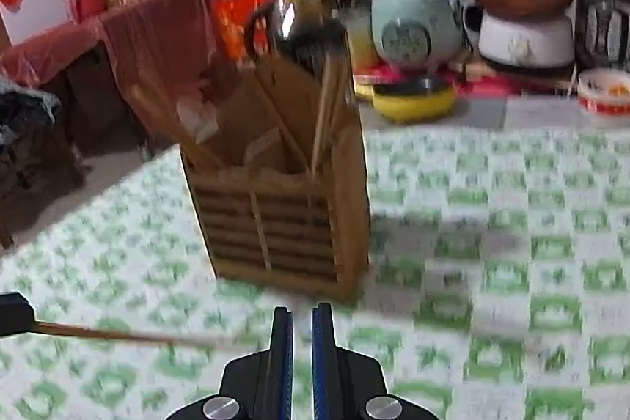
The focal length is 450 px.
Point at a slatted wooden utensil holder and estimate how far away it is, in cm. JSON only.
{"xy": [288, 227], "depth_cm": 37.1}
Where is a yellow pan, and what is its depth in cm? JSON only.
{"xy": [422, 98], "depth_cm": 74.0}
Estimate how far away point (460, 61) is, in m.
1.00
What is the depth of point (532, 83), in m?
0.87
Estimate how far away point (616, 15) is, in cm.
69.0
